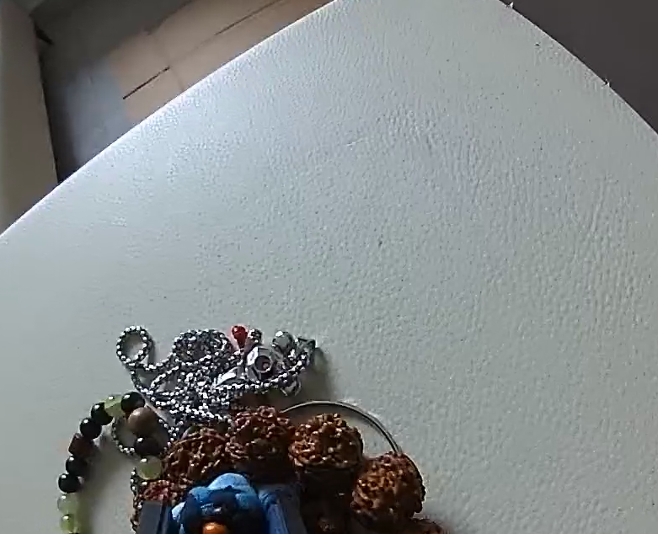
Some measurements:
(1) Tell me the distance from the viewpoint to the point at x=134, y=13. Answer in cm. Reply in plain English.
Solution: The camera is 122.8cm from the point at x=134, y=13.
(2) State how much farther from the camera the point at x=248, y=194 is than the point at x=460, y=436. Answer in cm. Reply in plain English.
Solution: Close to 6.0cm.
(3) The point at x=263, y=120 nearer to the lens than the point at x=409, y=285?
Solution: No
